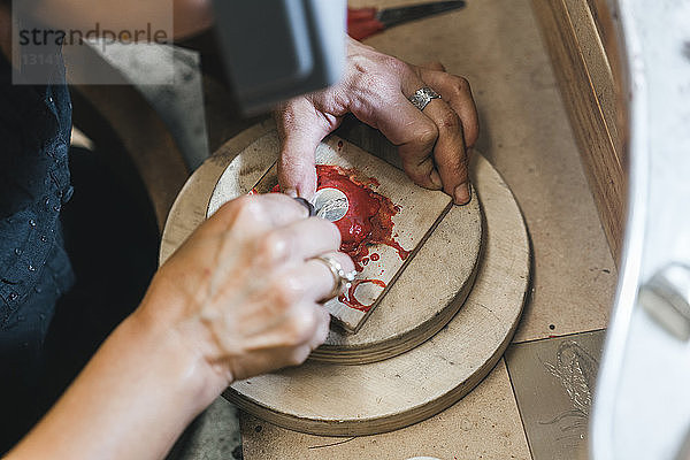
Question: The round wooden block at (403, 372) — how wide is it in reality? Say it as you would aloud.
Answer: Twenty-one centimetres

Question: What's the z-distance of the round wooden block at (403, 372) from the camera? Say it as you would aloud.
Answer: Sixty-two centimetres

